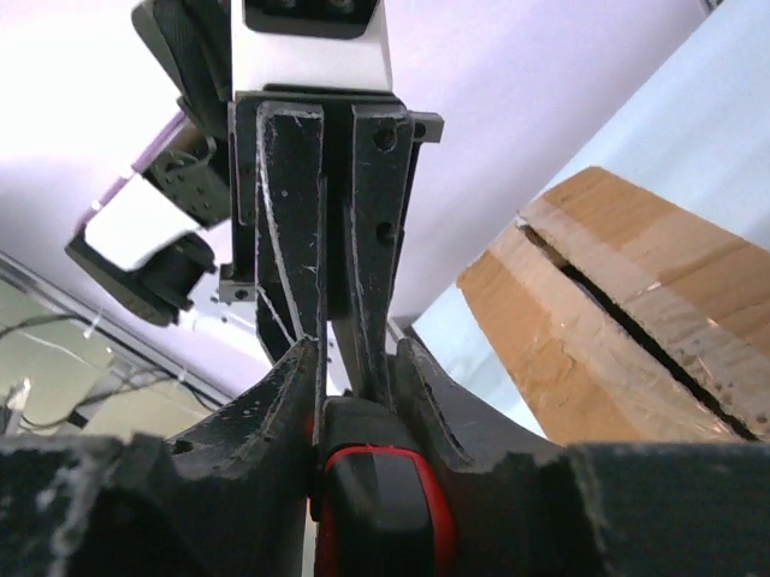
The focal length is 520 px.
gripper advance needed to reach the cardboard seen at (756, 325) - 4 centimetres
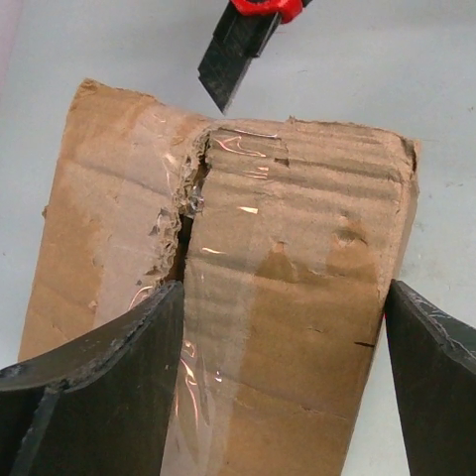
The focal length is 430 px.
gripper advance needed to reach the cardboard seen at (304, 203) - 1 centimetre
